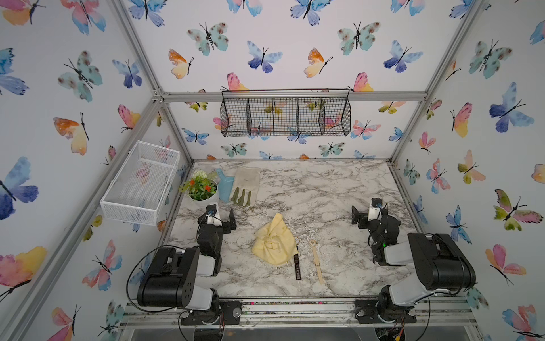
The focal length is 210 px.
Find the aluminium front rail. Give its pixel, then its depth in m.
(130, 317), 0.747 m
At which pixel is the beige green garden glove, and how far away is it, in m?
(247, 179), 1.119 m
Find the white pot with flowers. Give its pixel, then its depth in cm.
(202, 189), 89.5 cm
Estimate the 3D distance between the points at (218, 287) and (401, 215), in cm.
86.0
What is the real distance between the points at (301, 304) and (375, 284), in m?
0.294
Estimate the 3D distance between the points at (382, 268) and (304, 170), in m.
0.598
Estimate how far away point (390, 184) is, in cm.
113.0
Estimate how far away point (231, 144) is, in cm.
119.0
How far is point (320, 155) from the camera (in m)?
1.252
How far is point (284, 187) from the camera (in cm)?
111.5
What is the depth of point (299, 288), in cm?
81.2
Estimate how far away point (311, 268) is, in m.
0.854
